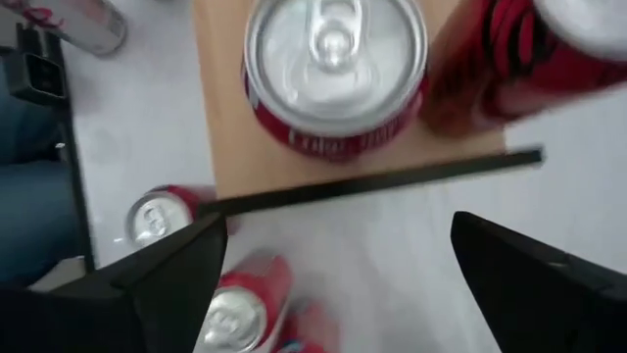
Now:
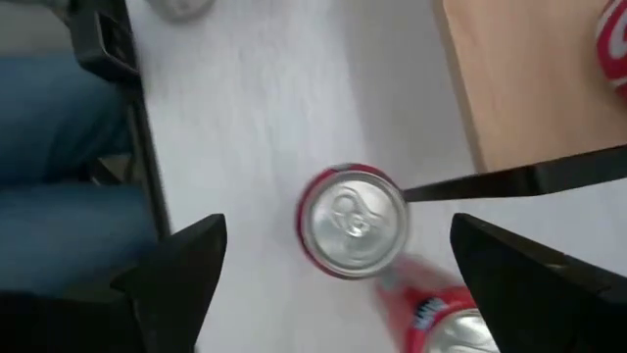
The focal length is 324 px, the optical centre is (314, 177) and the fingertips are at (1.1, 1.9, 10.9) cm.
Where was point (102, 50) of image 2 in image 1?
[28, 86]
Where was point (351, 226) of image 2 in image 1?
[156, 227]
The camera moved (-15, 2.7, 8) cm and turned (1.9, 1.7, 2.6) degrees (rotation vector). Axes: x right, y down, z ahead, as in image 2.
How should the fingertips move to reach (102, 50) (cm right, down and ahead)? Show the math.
Same point in image 1: (28, 86)
Lens distortion: small
Corrected for the turn = (28, 86) rotated by (-1.9, -1.7, -2.6) degrees = (9, 109)
Parallax in x = 9 - 102 = -93 px
Pixels from centre = 9 - 314 = -305 px
Depth = (focal length · move right - pixels from centre · move ahead) / parallax = (324 · (-15) - (-305) · 8) / (-93) = (-4860 - (-2440)) / (-93) = -2420 / (-93) = 26.0 cm
Right of the camera ≈ -17.2 cm
Down from the camera ≈ -10.3 cm
From the fingertips = (right, down, depth) - fingertips = (-17.2, -10.3, 26.0) - (1.1, 1.9, 10.9) = (-18.3, -12.2, 15.1) cm
Between the fingers? no
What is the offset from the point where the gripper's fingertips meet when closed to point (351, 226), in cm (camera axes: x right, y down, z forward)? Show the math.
Same point in image 1: (156, 227)
Lens distortion: small
Corrected for the turn = (156, 227) rotated by (-1.9, -1.7, -2.6) degrees = (146, 246)
Parallax in x = 146 - 351 = -205 px
Pixels from centre = 146 - 314 = -168 px
Depth = (focal length · move right - pixels from centre · move ahead) / parallax = (324 · (-15) - (-168) · 8) / (-205) = (-4860 - (-1344)) / (-205) = -3516 / (-205) = 17.2 cm
Right of the camera = (x - centre x) · depth / focal length = (351 - 314) · 17.2 / 324 = 2.0 cm
Down from the camera = (y - centre y) · depth / focal length = (226 - 177) · 17.2 / 324 = 2.6 cm
From the fingertips = (right, down, depth) - fingertips = (2.0, 2.6, 17.2) - (1.1, 1.9, 10.9) = (0.9, 0.7, 6.3) cm
Between the fingers? no
